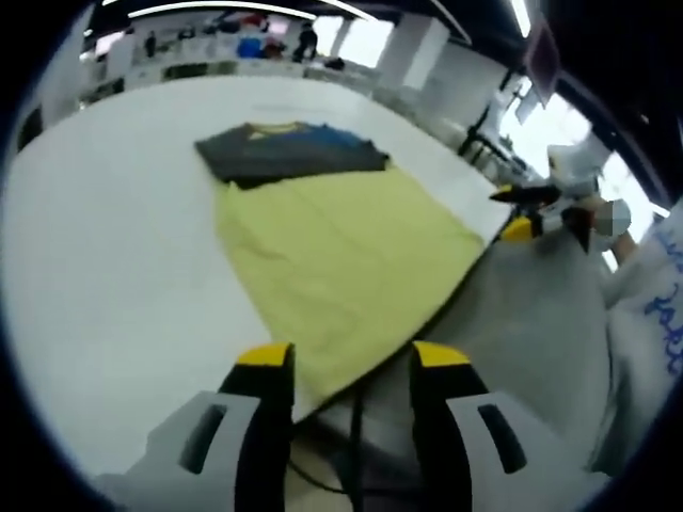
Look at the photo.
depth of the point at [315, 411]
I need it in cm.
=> 13.0
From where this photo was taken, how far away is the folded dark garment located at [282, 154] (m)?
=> 0.320
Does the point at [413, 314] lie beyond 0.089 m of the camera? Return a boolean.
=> true
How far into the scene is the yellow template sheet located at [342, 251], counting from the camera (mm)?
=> 235
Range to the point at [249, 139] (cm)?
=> 32.3
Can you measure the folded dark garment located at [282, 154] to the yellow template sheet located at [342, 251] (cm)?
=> 19.8
